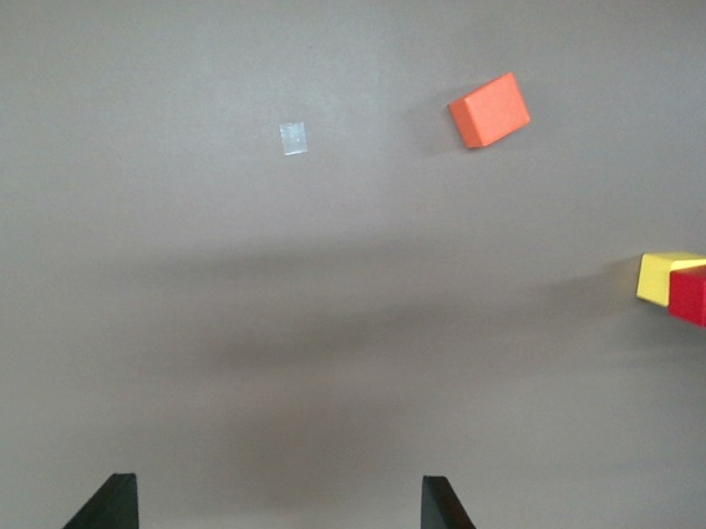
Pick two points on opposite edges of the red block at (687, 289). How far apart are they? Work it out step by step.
Actual size ≈ 5.1 cm
Edges: (687, 269), (687, 320)
Size in pixels = 320 − 269 = 51 px
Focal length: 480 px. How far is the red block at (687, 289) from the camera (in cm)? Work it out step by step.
Depth = focal length × actual size ÷ size in pixels = 480 × 5.1 ÷ 51 = 48.0 cm
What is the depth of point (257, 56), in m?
0.473
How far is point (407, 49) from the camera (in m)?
0.476
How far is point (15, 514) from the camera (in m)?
0.600
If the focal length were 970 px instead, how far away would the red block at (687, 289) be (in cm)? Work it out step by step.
Depth = focal length × actual size ÷ size in pixels = 970 × 5.1 ÷ 51 = 97.0 cm
